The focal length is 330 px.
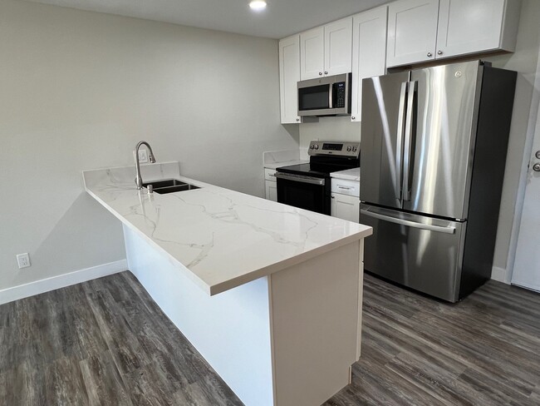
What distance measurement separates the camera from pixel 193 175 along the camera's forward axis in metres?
3.54

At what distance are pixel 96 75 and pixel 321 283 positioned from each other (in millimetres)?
2649

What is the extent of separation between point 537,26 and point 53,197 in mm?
3962

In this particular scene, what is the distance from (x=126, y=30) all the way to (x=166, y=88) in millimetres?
570

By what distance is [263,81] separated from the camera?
390 cm

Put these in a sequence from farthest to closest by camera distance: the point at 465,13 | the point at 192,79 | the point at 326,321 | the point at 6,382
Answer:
the point at 192,79 > the point at 465,13 > the point at 6,382 > the point at 326,321

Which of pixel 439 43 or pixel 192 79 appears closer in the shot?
pixel 439 43

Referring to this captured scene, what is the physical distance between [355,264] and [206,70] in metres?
2.68

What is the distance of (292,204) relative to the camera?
3672 millimetres

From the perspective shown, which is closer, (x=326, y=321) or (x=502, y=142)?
(x=326, y=321)

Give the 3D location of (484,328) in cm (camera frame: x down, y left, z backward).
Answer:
(84, -144, -223)

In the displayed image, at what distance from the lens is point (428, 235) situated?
2.54m

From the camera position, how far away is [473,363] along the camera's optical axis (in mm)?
1922

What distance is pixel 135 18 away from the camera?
297cm

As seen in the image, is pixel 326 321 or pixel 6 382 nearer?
pixel 326 321

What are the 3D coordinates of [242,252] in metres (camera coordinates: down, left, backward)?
(0.20, 0.11, -1.32)

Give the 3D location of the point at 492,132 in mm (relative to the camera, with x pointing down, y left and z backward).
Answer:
(-507, -1605, -2408)

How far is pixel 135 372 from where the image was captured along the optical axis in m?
1.95

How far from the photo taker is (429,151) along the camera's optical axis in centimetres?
241

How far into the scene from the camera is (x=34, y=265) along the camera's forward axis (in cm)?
287

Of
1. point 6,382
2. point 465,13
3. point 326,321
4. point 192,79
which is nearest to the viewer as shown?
point 326,321

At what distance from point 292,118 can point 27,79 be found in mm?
2570

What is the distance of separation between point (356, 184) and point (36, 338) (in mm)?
2757
